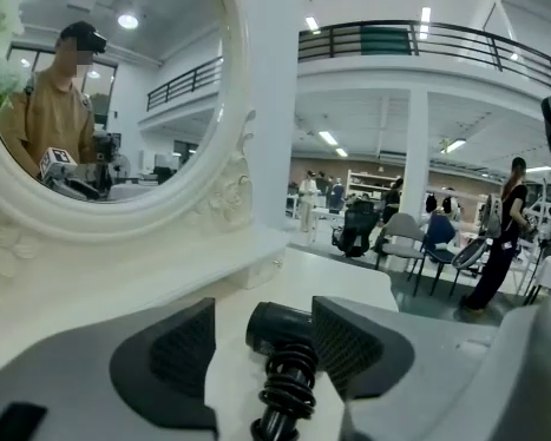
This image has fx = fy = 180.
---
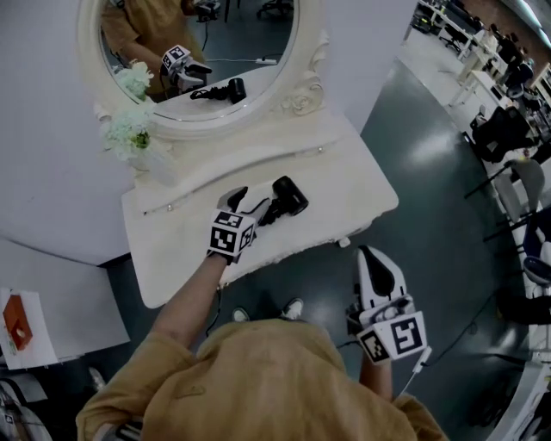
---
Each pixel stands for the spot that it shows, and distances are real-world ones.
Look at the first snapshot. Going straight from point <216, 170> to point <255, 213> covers 21.9 centimetres.
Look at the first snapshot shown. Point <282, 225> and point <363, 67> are 262.7 centimetres apart.
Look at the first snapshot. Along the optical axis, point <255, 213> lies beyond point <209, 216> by 17.7 centimetres.
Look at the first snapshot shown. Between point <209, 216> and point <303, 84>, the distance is 294.8 centimetres.
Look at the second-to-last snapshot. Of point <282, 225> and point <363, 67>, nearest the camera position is point <282, 225>.
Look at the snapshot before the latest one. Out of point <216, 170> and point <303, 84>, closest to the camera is point <216, 170>.
